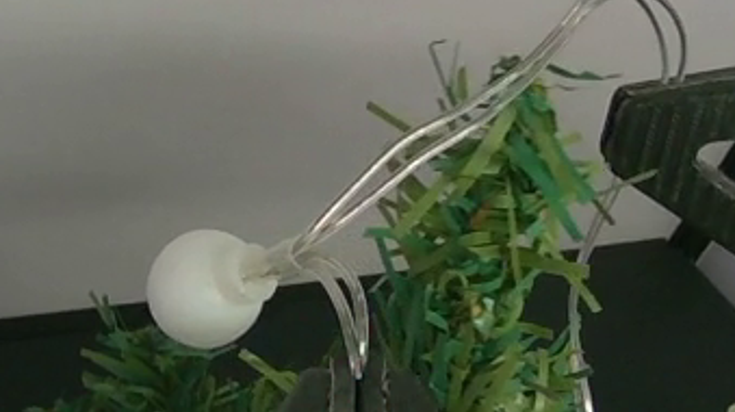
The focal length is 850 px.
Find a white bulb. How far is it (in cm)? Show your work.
Position in the image: (209, 291)
Edge pixels: (182, 340), (233, 237)
Size in pixels = √((233 − 182)² + (340 − 237)²) = 115 px
Actual size ≈ 1.5 cm
Depth = focal length × actual size / size in pixels = 850 × 1.5 / 115 = 11.1 cm
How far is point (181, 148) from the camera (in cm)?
58.9
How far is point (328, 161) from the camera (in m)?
0.658
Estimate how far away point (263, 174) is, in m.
0.637
